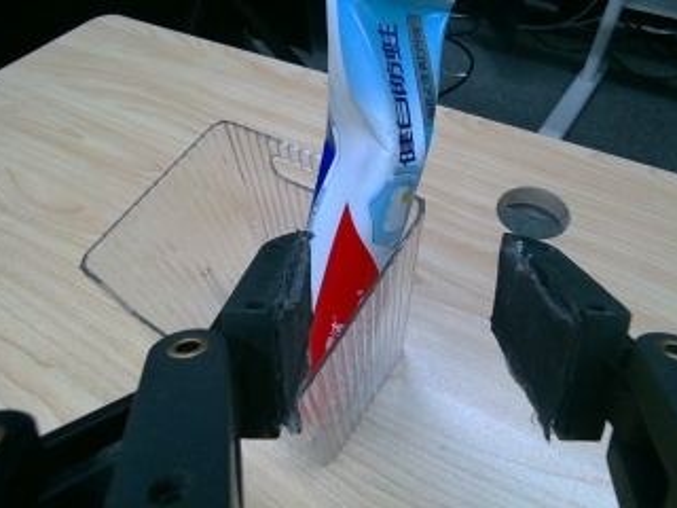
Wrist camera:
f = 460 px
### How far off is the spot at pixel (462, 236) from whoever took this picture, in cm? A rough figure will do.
31 centimetres from the camera.

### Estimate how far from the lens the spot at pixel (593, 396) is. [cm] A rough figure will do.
About 7 centimetres from the camera.

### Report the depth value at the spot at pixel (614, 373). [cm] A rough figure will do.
That's 7 centimetres.

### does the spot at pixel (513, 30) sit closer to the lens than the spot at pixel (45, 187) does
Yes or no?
no

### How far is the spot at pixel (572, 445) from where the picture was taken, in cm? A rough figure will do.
That's 22 centimetres.

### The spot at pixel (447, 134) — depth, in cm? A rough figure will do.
It's roughly 37 centimetres from the lens.

